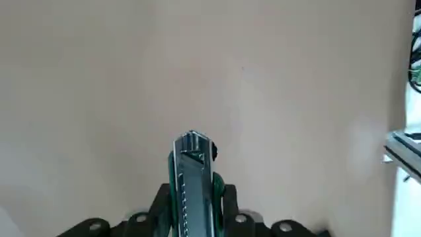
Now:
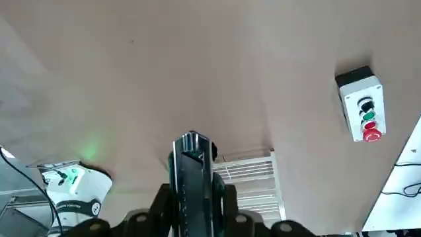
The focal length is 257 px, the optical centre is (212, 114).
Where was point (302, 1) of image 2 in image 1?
[257, 189]
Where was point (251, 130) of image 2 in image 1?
out of view
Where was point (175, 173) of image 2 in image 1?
moved
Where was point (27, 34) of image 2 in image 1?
[25, 219]
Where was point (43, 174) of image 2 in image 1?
out of view
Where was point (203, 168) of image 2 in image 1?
moved
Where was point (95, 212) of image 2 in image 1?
out of view
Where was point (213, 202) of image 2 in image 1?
moved
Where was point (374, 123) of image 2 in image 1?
out of view
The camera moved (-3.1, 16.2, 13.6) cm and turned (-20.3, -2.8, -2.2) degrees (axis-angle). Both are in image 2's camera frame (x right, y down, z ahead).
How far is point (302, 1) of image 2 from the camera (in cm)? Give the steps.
Same point in image 1: (257, 189)
Lens distortion: small
With the camera's turn undone = (257, 189) rotated by (20.3, 2.8, 2.2) degrees = (267, 98)
Parallax in y = 98 - 1 = 97 px
Pixels from centre = 98 - 114 = -16 px
Depth = (focal length * move down - pixels from centre * move ahead) / parallax = (257 * 16.2 - (-16) * 13.6) / 97 = (4163.4 - (-217.6)) / 97 = 4381 / 97 = 45.2 cm
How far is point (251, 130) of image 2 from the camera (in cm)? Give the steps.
Same point in image 1: out of view, so can't triangulate
Estimated depth: about 69.1 cm
